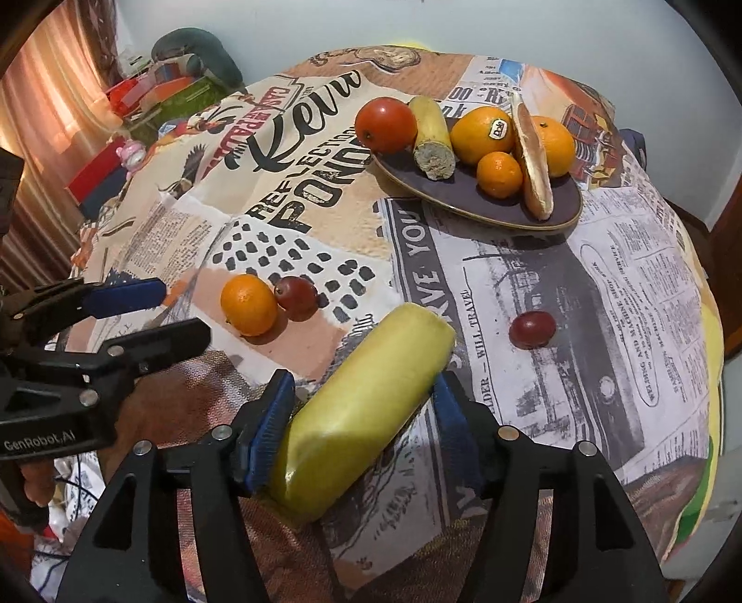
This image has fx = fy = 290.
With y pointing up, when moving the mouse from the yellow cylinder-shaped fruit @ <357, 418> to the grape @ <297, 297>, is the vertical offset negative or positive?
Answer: Positive
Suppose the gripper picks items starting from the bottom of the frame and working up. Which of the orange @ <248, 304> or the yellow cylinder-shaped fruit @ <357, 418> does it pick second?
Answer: The orange
